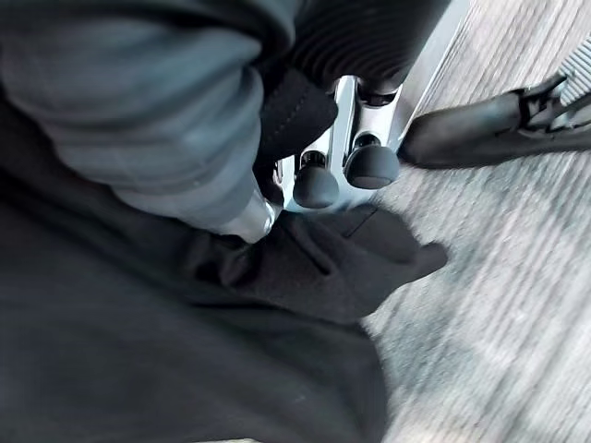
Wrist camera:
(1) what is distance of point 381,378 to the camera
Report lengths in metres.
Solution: approximately 0.127 m
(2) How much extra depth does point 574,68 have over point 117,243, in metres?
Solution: approximately 0.108 m
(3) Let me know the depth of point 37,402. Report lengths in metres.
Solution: approximately 0.061 m
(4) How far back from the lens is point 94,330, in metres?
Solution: approximately 0.069 m
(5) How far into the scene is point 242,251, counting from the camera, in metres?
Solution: approximately 0.087 m
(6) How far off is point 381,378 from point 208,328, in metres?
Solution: approximately 0.085 m
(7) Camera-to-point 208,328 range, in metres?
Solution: approximately 0.084 m
